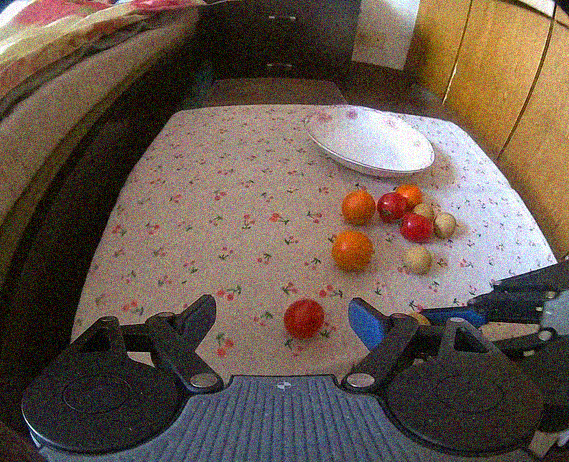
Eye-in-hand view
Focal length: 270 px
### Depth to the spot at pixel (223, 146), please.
Maybe 13.5 inches.

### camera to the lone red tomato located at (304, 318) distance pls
Around 7.0 inches.

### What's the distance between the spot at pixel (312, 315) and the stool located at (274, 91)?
roughly 18.3 inches

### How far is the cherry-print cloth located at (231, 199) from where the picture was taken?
The depth is 10.7 inches.

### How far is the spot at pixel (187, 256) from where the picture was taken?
About 8.9 inches.

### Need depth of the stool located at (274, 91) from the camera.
Depth: 18.9 inches.

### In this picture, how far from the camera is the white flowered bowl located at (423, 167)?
Approximately 11.3 inches.

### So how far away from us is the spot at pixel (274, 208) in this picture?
It's 10.7 inches away.

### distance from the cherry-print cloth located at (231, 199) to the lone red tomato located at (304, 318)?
roughly 6.0 inches

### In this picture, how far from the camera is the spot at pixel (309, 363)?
Roughly 7.0 inches.

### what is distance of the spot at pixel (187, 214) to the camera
It's about 10.1 inches away.

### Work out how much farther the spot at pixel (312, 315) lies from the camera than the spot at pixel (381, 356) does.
Approximately 4.3 inches.

